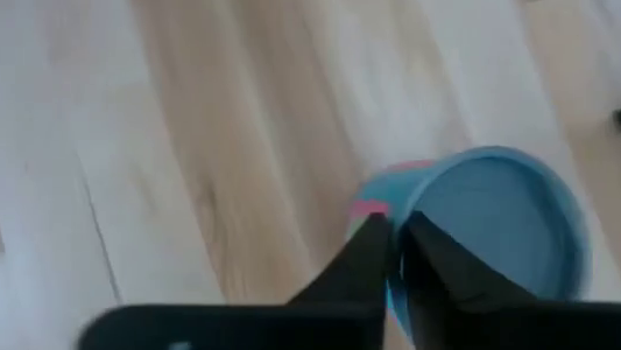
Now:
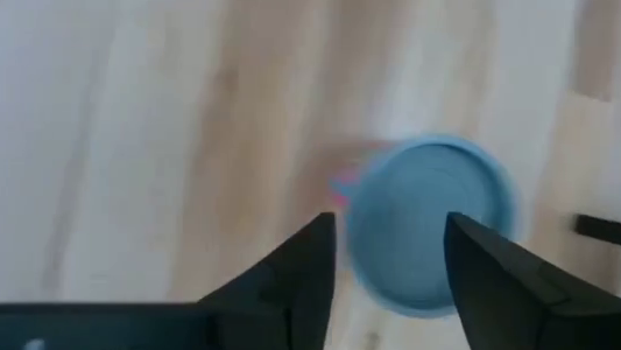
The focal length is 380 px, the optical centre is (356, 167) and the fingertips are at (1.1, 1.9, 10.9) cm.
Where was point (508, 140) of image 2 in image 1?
[495, 91]
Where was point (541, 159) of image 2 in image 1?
[539, 91]
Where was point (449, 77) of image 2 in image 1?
[402, 72]
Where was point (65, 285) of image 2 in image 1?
out of view
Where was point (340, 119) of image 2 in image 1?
[324, 164]
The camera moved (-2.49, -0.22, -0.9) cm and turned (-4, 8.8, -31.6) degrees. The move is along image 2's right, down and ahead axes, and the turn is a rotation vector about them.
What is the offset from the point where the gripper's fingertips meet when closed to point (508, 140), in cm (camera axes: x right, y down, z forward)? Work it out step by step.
In image 1: (495, 91)
Lens distortion: small
Without the rotation = (495, 91) rotated by (4, -8.8, 31.6) degrees = (461, 135)
Shift in x = 461 - 508 = -47 px
Pixels from centre = 461 - 356 = 105 px
Depth = (focal length * move right - pixels from centre * move ahead) / shift = (380 * (-2.49) - 105 * (-0.9)) / (-47) = (-946.2 - (-94.5)) / (-47) = -851.7 / (-47) = 18.1 cm
Right of the camera = (x - centre x) * depth / focal length = (508 - 356) * 18.1 / 380 = 7.2 cm
Down from the camera = (y - centre y) * depth / focal length = (140 - 167) * 18.1 / 380 = -1.3 cm
Offset = (right, down, depth) - fingertips = (7.2, -1.3, 18.1) - (1.1, 1.9, 10.9) = (6.1, -3.2, 7.2) cm
Between the fingers? no
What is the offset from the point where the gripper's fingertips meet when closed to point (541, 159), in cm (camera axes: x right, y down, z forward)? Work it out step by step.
In image 1: (539, 91)
Lens distortion: small
Without the rotation = (539, 91) rotated by (4, -8.8, 31.6) degrees = (494, 157)
Shift in x = 494 - 541 = -47 px
Pixels from centre = 494 - 356 = 138 px
Depth = (focal length * move right - pixels from centre * move ahead) / shift = (380 * (-2.49) - 138 * (-0.9)) / (-47) = (-946.2 - (-124.2)) / (-47) = -822 / (-47) = 17.5 cm
Right of the camera = (x - centre x) * depth / focal length = (541 - 356) * 17.5 / 380 = 8.5 cm
Down from the camera = (y - centre y) * depth / focal length = (159 - 167) * 17.5 / 380 = -0.4 cm
Offset = (right, down, depth) - fingertips = (8.5, -0.4, 17.5) - (1.1, 1.9, 10.9) = (7.4, -2.3, 6.6) cm
Between the fingers? no
